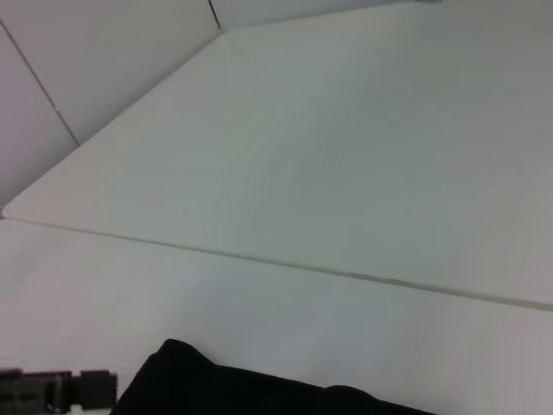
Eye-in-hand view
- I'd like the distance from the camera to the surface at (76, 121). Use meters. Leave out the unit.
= 0.85
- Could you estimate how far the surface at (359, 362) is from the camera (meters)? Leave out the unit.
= 0.34
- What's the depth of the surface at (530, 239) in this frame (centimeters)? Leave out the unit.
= 37
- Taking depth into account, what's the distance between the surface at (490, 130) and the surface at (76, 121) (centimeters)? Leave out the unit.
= 64
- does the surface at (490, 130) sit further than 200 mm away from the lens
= yes
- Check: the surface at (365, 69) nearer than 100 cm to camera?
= yes
